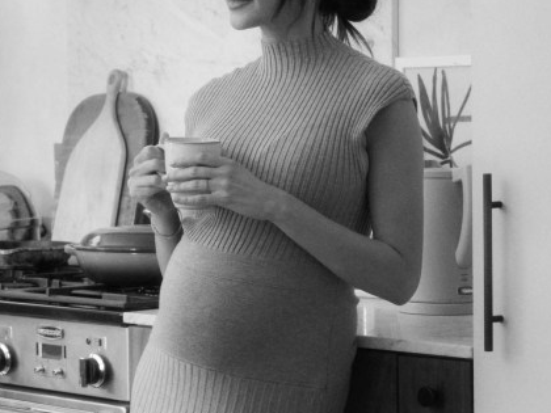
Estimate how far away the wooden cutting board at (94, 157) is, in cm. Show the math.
Edge pixels: (112, 71), (80, 242)
True size: about 38.0 cm
Size in the image = sqrt((112 - 80)^2 + (242 - 71)^2) = 174 px
Focal length: about 1740 px
Distance = focal length * true size / size in the image = 1740 * 38.0 / 174 = 380.0 cm
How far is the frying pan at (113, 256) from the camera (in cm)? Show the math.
Edge pixels: (68, 255), (156, 255)
True size: about 15.7 cm
Size in the image = 156 - 68 = 88 px
Distance = focal length * true size / size in the image = 1740 * 15.7 / 88 = 310.4 cm
